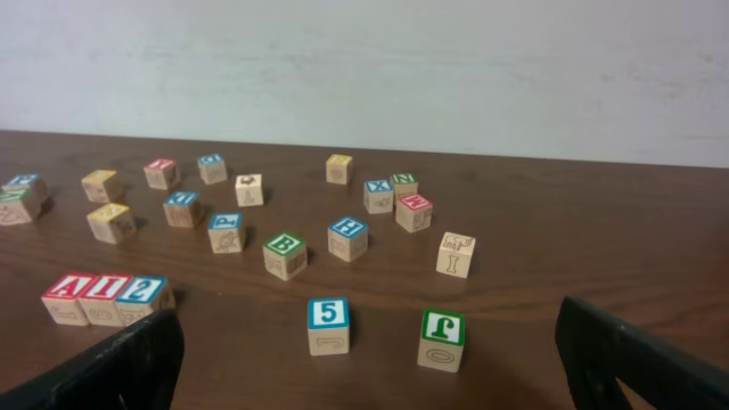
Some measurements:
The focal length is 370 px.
(1) Would the hand remain short of the blue-edged cube @ (226, 232) following a 0.5 metres forward move along its axis?
Solution: No
(2) how much to nudge the hand left or right for the blue-edged cube @ (226, 232)
Solution: 0.136 metres to the left
(3) What is the lateral distance, with direction, from the gripper tips to the block @ (327, 311)?
Solution: 0.026 metres to the left
(4) Estimate the camera's range to the small cube @ (347, 229).
Solution: 0.367 metres
(5) Report the distance the block @ (327, 311) lies ahead of the fingertips along the gripper's heading.
Solution: 0.147 metres
(6) How far laterally do the gripper fingers have to travel to be aligned with the small cube @ (347, 229)?
Solution: 0.014 metres to the left
